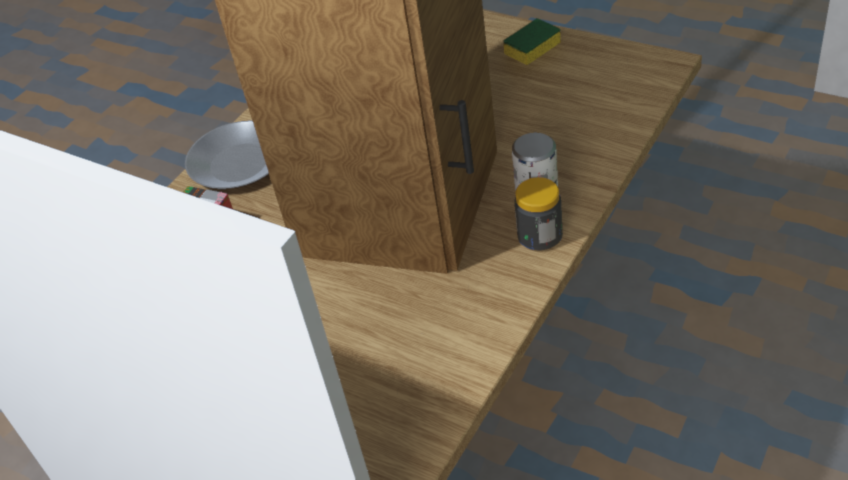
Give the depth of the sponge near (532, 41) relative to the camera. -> 1.87 m.
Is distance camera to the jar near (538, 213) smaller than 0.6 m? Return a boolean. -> False
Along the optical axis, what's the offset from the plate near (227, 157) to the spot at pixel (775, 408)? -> 0.49 m.
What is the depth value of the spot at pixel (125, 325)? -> 1.09 m.
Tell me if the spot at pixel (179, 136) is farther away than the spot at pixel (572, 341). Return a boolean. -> True
